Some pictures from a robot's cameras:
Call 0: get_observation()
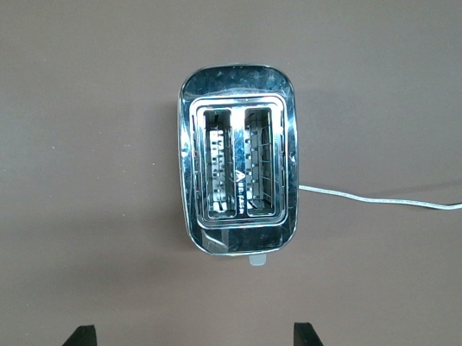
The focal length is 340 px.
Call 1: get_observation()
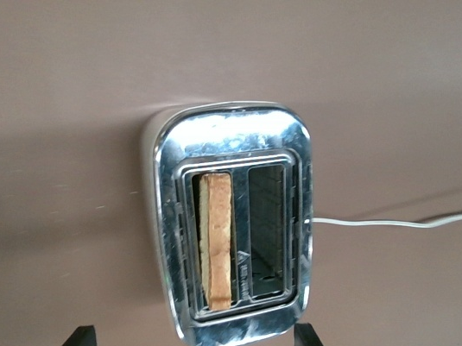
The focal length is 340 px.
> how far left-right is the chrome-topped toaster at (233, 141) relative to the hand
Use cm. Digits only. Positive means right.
+2.6
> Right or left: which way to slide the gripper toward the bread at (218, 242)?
right
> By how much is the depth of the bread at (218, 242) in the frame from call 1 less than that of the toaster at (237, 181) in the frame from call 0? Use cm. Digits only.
15.1
